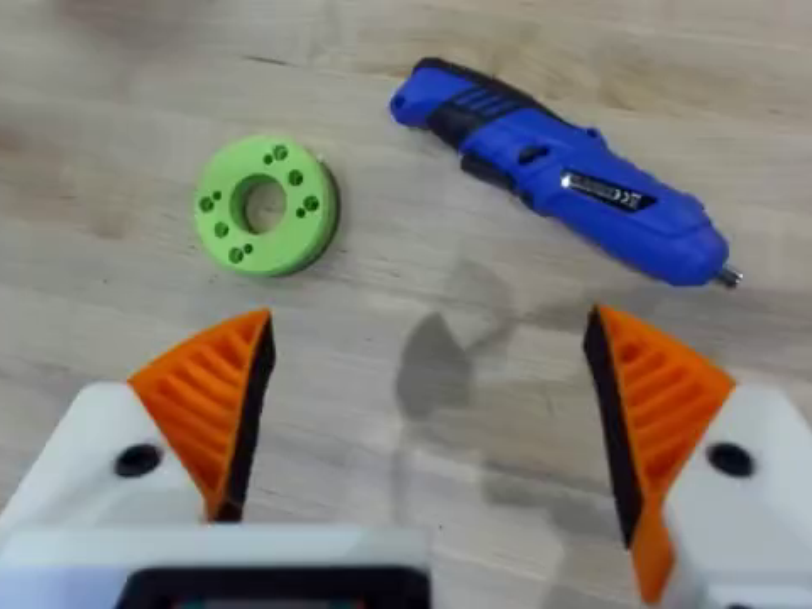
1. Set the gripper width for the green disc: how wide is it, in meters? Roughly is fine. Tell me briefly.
My estimate is 0.09 meters.
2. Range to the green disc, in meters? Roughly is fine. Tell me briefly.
Estimated at 0.38 meters.
